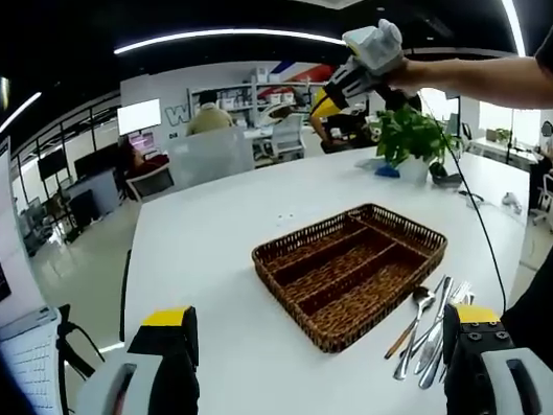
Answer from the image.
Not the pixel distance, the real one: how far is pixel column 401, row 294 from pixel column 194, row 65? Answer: 509.9 cm.
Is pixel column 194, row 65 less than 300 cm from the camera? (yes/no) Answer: No.
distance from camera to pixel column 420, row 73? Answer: 23.5 cm.
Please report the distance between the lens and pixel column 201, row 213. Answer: 76.3 cm.
